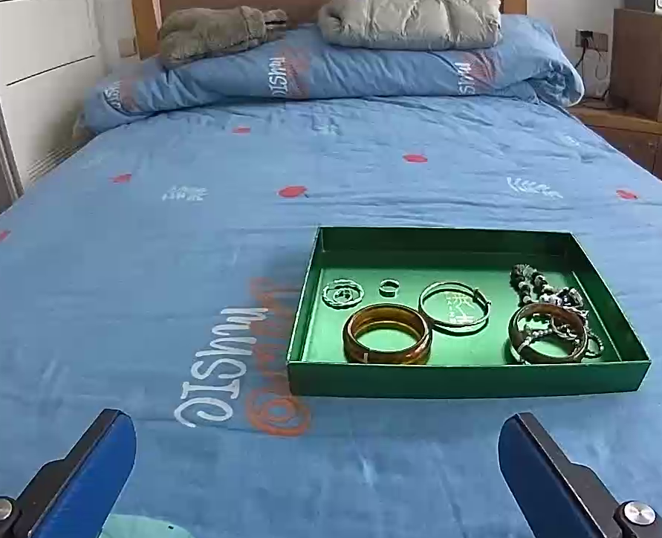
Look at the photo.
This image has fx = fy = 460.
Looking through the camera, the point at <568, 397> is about 12.8 inches away.
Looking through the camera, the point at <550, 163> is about 31.6 inches away.
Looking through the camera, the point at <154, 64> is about 50.7 inches away.
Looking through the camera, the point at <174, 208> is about 26.6 inches away.
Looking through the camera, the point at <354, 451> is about 12.0 inches away.
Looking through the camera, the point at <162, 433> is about 12.6 inches away.
